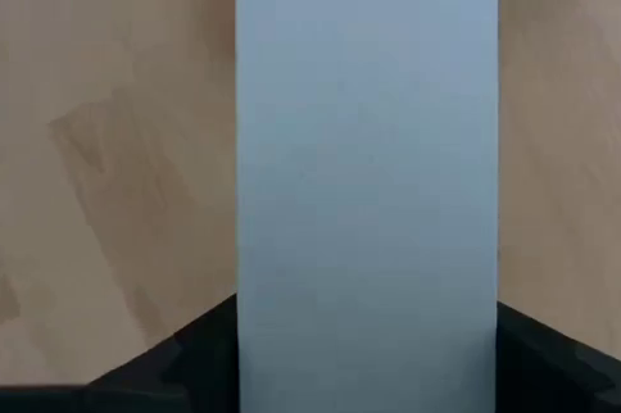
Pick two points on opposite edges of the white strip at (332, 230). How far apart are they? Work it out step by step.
Real size ~ 5.1 cm
Endpoints: (239, 230), (495, 230)
Apparent size = 495 - 239 = 256 px
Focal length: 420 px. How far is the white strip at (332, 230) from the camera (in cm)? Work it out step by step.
Depth = focal length * real size / apparent size = 420 * 5.1 / 256 = 8.4 cm
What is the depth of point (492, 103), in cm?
8.2
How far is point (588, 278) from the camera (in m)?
0.165
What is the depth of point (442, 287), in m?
0.082
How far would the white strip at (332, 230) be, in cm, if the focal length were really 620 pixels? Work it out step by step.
Depth = focal length * real size / apparent size = 620 * 5.1 / 256 = 12.4 cm
